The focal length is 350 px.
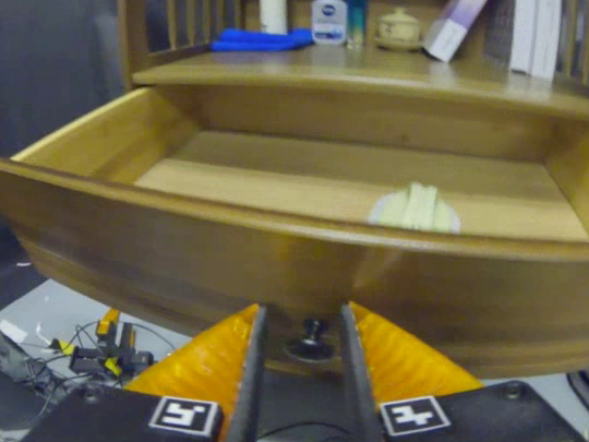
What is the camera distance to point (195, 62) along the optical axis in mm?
405

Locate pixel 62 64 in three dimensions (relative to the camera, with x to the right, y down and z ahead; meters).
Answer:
(-0.726, -0.508, 0.794)

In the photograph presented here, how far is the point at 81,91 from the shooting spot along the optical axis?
898mm

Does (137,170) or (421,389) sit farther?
(137,170)

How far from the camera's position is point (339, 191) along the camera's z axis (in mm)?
349

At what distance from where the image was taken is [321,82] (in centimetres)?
29.5

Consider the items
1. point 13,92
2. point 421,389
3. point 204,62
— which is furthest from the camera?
point 13,92

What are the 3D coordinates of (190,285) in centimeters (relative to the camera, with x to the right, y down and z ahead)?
(-5.1, 3.8, 16.8)

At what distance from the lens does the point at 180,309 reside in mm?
189

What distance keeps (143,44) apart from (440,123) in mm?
386

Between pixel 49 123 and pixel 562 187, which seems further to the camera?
pixel 49 123

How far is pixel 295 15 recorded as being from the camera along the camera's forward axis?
21.78 inches

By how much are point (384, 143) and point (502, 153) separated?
16.5 cm

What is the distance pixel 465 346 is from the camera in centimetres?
14.7

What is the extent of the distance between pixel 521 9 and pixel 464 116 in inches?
8.58

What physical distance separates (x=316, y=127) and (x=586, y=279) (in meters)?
0.404

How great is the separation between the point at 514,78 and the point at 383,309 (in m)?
0.396

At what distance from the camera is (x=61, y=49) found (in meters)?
0.764

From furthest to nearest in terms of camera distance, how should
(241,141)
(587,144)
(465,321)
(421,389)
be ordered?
(241,141) > (587,144) > (465,321) > (421,389)

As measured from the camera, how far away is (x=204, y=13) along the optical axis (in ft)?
1.468

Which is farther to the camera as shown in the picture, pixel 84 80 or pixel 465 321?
pixel 84 80

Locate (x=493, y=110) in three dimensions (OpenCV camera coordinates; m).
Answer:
(0.248, -0.148, 0.363)

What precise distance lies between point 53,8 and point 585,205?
4.299 feet
